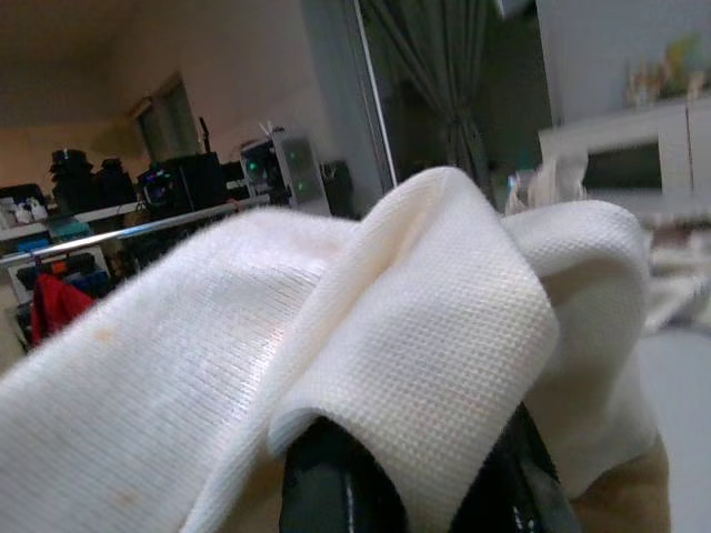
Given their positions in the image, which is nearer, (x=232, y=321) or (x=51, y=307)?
(x=232, y=321)

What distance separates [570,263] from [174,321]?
6.7 cm

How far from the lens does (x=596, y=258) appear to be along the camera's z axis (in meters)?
0.072

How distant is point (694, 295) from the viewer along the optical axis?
39.9 cm

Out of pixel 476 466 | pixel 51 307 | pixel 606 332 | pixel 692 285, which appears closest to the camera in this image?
pixel 476 466

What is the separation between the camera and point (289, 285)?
80 millimetres

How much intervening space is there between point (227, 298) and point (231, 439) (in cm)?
2.4

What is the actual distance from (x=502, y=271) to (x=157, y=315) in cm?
5.8

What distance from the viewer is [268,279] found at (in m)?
0.080

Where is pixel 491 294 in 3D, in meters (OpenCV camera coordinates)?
(0.018, 0.004, 0.059)

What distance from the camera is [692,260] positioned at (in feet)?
1.371

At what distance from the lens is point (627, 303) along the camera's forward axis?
0.248ft

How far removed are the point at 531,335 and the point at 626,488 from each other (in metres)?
0.074

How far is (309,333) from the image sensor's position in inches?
2.78

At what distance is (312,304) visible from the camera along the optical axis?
7.4 cm

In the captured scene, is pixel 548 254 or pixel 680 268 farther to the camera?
pixel 680 268

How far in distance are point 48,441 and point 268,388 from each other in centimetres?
3.5

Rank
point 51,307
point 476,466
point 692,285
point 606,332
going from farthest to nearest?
point 51,307
point 692,285
point 606,332
point 476,466

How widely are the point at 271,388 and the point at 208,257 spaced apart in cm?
3.1

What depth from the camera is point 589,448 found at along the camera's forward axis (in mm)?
92

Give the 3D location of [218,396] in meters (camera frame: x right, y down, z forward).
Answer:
(-0.022, 0.022, 0.072)

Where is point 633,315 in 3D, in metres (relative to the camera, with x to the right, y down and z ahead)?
(0.048, 0.009, 0.077)

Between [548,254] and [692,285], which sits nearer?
[548,254]
